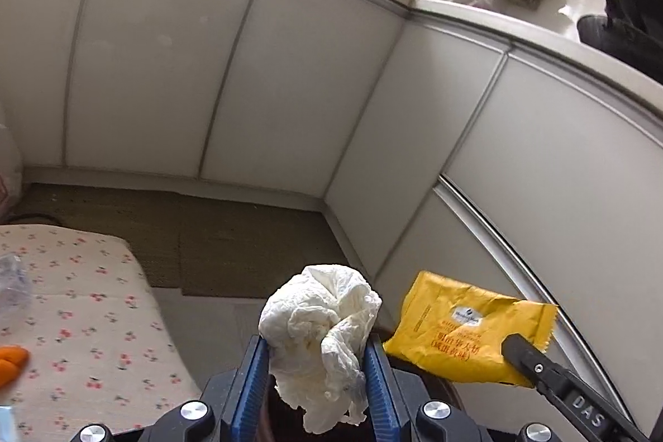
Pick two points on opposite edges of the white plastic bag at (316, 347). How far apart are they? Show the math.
Actual size ≈ 3.1 cm
Endpoints: (267, 341), (361, 354)
Apparent size = √((361 − 267)² + (354 − 341)²) = 95 px
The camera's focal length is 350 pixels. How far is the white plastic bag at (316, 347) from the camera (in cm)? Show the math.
Distance from the camera = focal length × actual size ÷ apparent size = 350 × 3.1 ÷ 95 = 11.4 cm
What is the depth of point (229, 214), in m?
0.981
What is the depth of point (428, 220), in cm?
67.8
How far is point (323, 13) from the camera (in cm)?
68.1
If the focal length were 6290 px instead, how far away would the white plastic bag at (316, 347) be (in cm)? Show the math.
Distance from the camera = focal length × actual size ÷ apparent size = 6290 × 3.1 ÷ 95 = 205.3 cm
